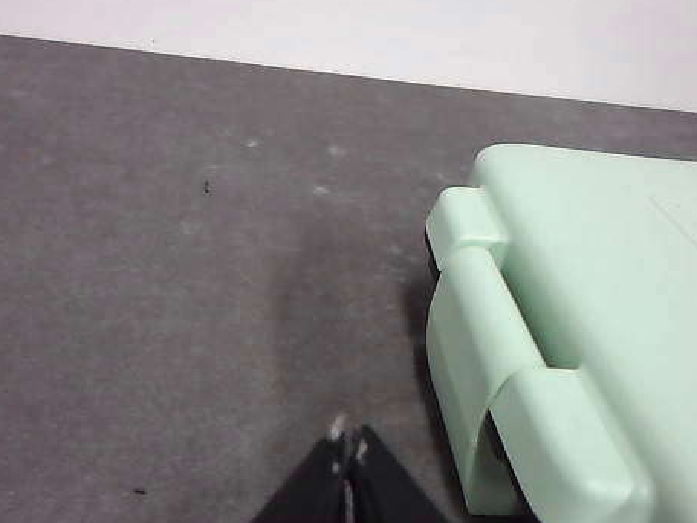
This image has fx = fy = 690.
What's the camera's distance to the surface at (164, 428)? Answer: That's 0.276 metres.
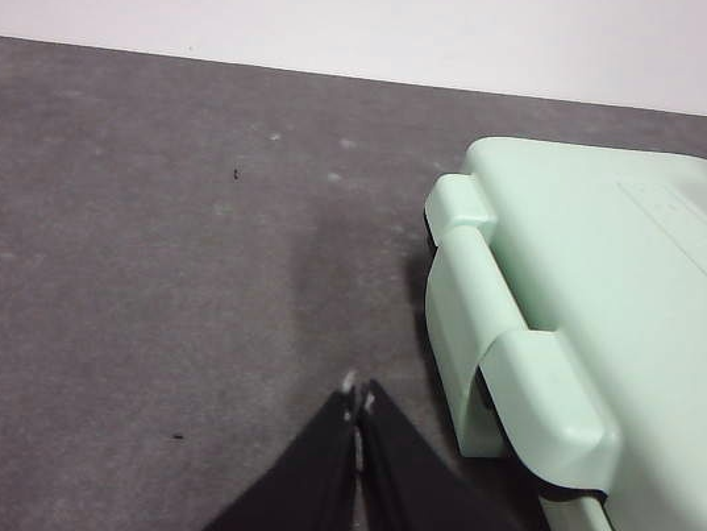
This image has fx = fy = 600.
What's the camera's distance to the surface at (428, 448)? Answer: That's 0.092 metres.
